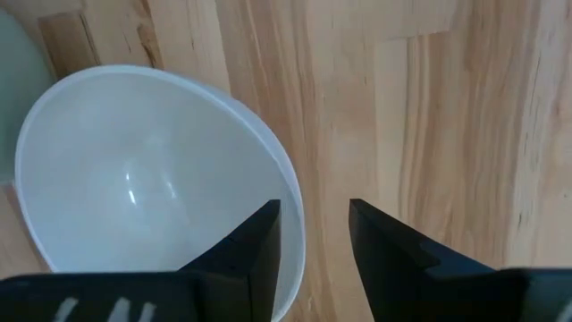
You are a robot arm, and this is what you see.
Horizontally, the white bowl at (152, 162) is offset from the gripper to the left.
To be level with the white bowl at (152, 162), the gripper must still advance 8.0 centimeters.
